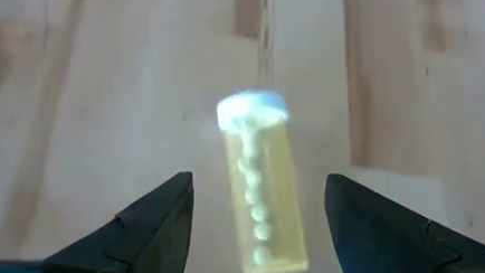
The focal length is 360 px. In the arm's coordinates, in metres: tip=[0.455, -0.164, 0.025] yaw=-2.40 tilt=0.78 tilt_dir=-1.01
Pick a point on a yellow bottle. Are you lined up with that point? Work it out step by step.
Yellow bottle: at (264, 190)
Spot straight below the gripper: (244, 213)
Offset right in the image ~ 0.007 m
Offset up in the image ~ 0.010 m
Image right, in the arm's axes = (cos(yaw), sin(yaw)) = (cos(-2.40), sin(-2.40)) = (-0.737, -0.675)
Image up, in the arm's axes = (-sin(yaw), cos(yaw)) = (0.675, -0.737)
Move = offset right * image right + offset up * image up = 0.007 * (-0.737, -0.675) + 0.010 * (0.675, -0.737) = (0.002, -0.012) m
Goal = tip + move = (0.455, -0.164) + (0.002, -0.012) = (0.457, -0.176) m
Length of the move = sqrt(0.002**2 + (-0.012)**2) = 0.012 m
Lined up (within 0.02 m)? 0.012 < 0.02, so yes
